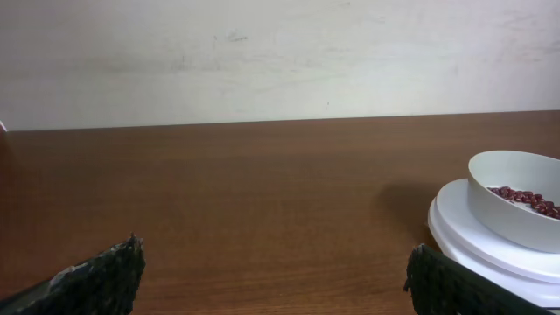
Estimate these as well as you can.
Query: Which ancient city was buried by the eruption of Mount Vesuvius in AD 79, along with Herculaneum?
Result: Pompeii was buried by that eruption.
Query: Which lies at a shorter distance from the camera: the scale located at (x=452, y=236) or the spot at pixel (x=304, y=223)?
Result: the scale located at (x=452, y=236)
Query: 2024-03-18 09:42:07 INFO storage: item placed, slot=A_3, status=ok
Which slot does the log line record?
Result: The log line records slot A_3.
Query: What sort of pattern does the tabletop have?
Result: A wood grain
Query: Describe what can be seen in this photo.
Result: A mostly bare brown table stands in front of a pale wall. On the right, a white bowl holding small dark red, bean-like pieces sits on a white base, partly cut off by the photo's edge. Two dark gripper fingers show in the lower corners.
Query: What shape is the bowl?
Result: Round
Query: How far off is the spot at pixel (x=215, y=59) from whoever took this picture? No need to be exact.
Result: around 56 cm
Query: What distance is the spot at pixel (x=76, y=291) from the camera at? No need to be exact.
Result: around 6 cm
